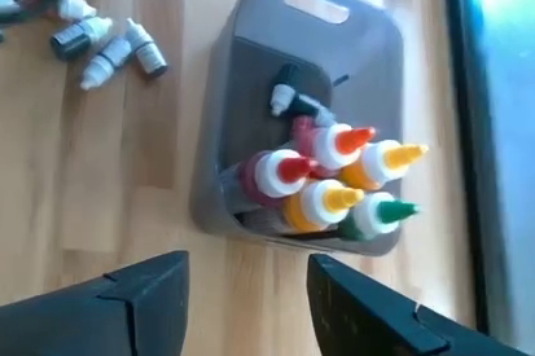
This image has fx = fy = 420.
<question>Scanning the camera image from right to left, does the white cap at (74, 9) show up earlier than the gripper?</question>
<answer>no</answer>
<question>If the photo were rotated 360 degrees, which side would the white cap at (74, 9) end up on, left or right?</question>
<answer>left</answer>
